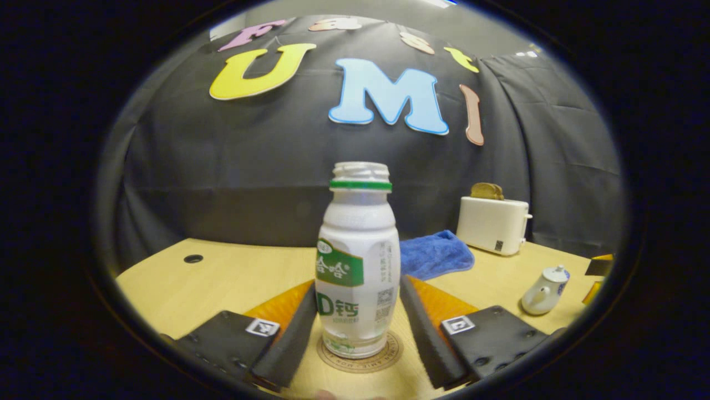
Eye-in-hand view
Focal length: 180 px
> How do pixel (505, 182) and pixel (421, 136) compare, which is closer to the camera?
Pixel (421, 136), by the look of it.
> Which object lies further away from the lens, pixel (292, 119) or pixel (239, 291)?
Pixel (292, 119) is the more distant one.
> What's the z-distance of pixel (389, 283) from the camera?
I'd say 104 millimetres.
